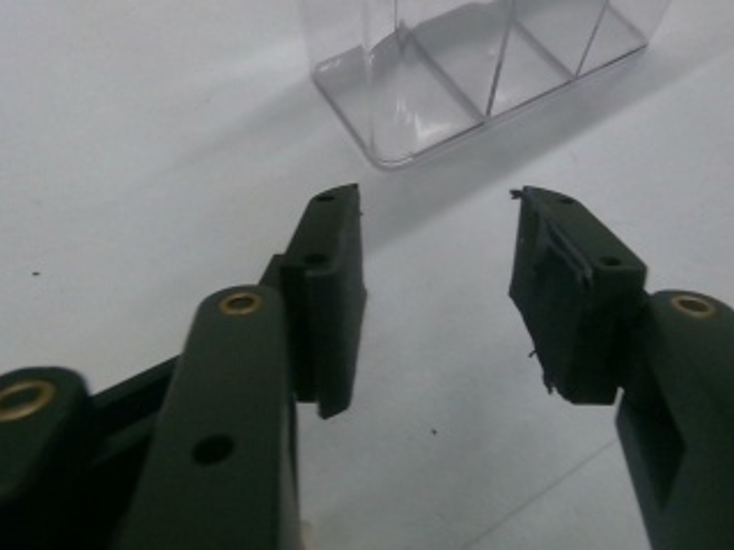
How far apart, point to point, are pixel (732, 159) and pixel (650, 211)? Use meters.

0.042 m.

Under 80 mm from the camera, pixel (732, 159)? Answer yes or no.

No.

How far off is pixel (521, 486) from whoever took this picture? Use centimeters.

12.3 cm.

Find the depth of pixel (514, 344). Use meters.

0.140 m.

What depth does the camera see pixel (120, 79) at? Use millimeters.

192 mm.

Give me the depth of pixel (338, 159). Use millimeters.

172 mm.

